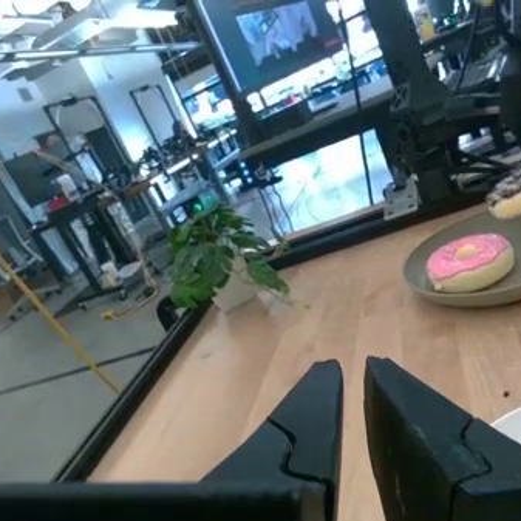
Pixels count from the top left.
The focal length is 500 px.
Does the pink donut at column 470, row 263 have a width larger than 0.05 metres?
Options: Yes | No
Yes
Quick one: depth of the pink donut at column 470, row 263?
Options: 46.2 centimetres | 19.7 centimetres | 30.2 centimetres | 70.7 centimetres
46.2 centimetres
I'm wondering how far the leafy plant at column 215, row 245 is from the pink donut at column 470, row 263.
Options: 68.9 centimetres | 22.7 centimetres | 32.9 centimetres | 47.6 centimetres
32.9 centimetres
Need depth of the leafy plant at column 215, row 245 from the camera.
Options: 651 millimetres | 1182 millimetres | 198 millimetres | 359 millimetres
651 millimetres
